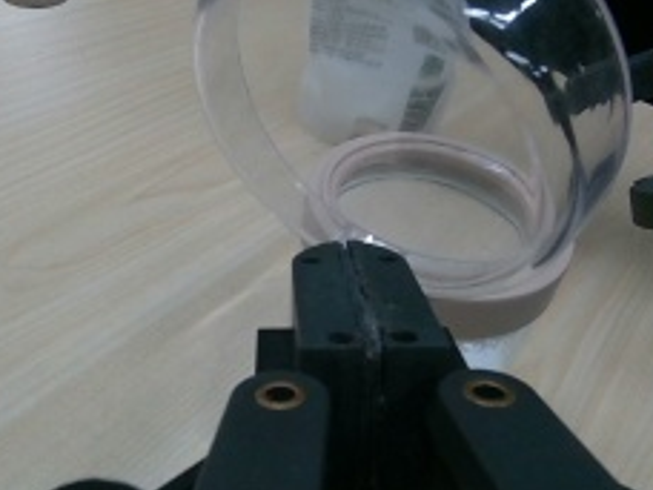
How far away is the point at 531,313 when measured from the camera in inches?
6.86

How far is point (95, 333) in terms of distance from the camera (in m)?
0.248

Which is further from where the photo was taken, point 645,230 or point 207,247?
point 645,230

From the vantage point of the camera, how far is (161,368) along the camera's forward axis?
24.0 cm

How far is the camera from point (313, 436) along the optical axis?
0.213ft

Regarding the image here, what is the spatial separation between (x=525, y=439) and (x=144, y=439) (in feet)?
0.592

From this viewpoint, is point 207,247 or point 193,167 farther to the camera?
point 193,167

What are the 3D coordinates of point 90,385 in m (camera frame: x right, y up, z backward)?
(-0.089, -0.053, -0.229)

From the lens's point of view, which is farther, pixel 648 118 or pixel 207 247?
pixel 648 118

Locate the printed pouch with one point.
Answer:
[376, 41]

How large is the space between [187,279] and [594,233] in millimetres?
222

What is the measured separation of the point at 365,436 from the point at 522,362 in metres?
0.207

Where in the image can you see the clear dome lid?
(410, 64)

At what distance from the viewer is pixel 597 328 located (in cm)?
29.3

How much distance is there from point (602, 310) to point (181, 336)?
0.198 metres

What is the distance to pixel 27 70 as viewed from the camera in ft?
1.296

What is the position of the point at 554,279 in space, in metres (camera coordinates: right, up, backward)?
(0.061, -0.009, -0.171)

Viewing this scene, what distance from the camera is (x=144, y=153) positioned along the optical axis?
0.345m

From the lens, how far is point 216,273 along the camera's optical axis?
0.283 meters
